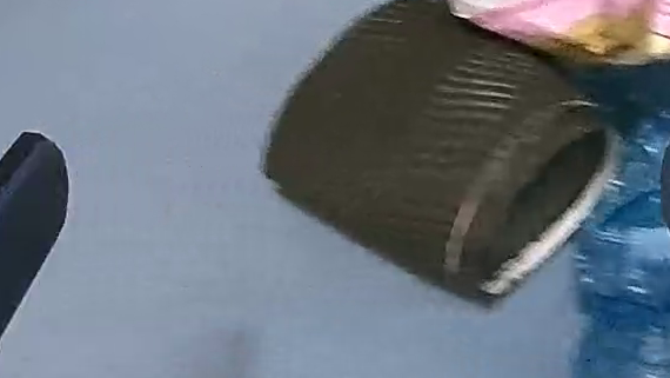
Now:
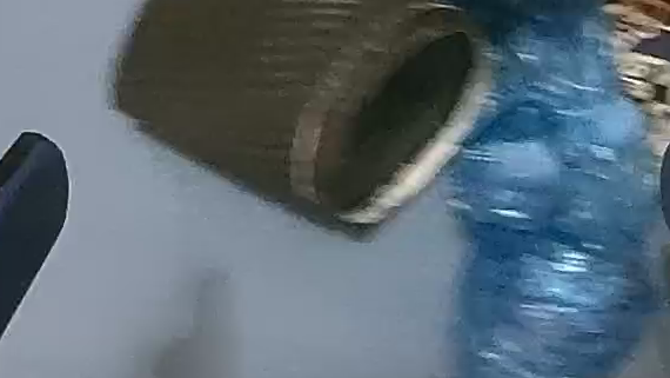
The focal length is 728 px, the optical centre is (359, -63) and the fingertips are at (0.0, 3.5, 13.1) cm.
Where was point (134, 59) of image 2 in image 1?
[289, 132]
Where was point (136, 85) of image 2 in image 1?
[292, 157]
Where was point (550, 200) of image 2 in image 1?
out of view
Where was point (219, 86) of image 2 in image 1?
[377, 164]
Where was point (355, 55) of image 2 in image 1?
[511, 145]
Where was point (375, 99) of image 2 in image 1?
[528, 185]
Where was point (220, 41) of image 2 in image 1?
[381, 124]
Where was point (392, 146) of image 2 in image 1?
[531, 227]
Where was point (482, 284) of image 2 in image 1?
[604, 351]
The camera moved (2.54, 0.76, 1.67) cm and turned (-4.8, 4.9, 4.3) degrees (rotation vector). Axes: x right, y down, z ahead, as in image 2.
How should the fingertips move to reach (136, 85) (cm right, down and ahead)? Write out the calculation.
In image 1: (292, 157)
Lens distortion: too large to triangulate
Depth by eye ≈ 17.4 cm
Right of the camera ≈ -5.6 cm
Down from the camera ≈ 3.7 cm
Offset = (right, down, depth) − fingertips = (-5.6, 3.7, 17.4) − (0.0, 3.5, 13.1) = (-5.6, 0.2, 4.3) cm
Between the fingers? no
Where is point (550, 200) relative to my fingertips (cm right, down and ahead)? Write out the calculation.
In image 1: out of view, so can't triangulate
Depth by eye ≈ 13.7 cm
Right of the camera ≈ 3.9 cm
Down from the camera ≈ 5.3 cm
Offset = (right, down, depth) − fingertips = (3.9, 5.3, 13.7) − (0.0, 3.5, 13.1) = (3.9, 1.8, 0.6) cm
Between the fingers? no
